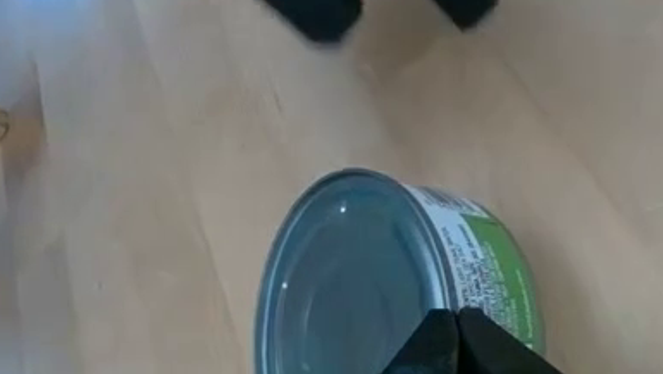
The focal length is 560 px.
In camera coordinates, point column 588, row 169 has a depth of 0.151m.
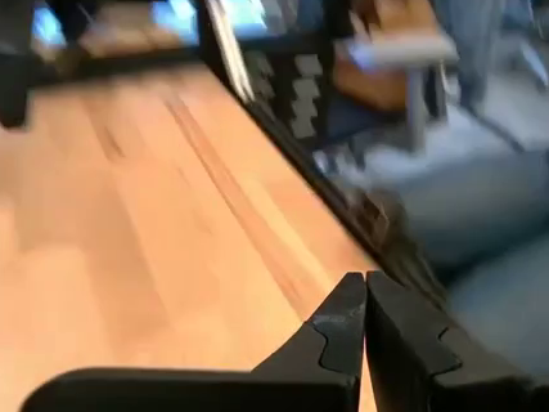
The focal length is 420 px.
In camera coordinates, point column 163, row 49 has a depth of 0.704m.
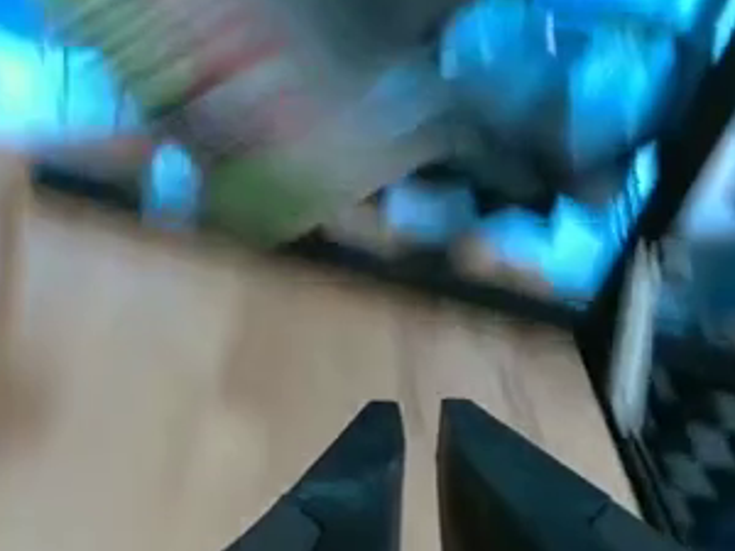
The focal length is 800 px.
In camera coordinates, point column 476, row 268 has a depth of 0.810m.
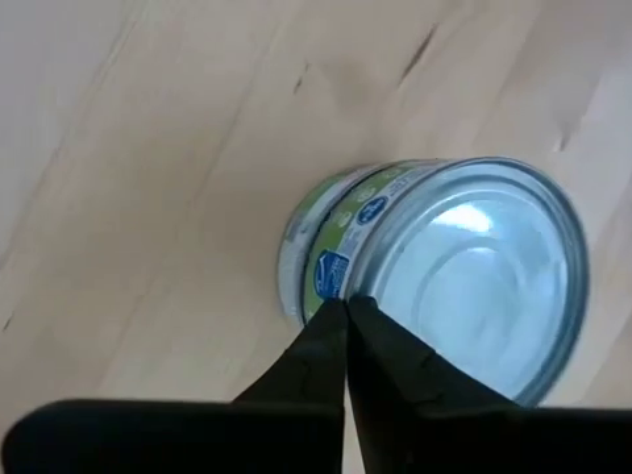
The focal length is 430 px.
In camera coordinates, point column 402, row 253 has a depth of 0.109m.
